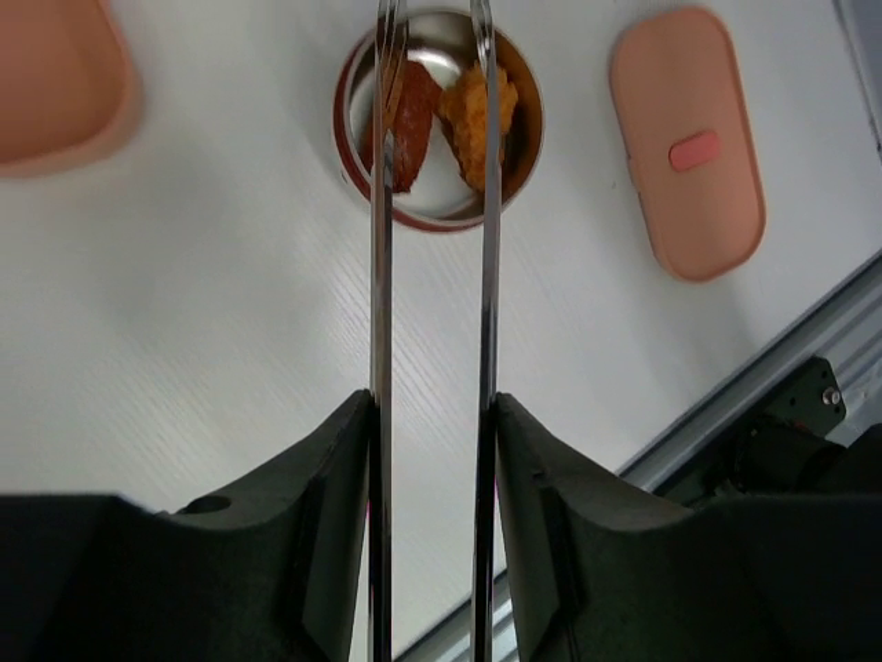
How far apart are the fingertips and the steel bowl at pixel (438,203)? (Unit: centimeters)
20.7 centimeters
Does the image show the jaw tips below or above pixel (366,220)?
below
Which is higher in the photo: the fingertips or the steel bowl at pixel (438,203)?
the steel bowl at pixel (438,203)
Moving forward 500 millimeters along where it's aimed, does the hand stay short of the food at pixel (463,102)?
no
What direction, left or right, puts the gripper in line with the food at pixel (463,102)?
right
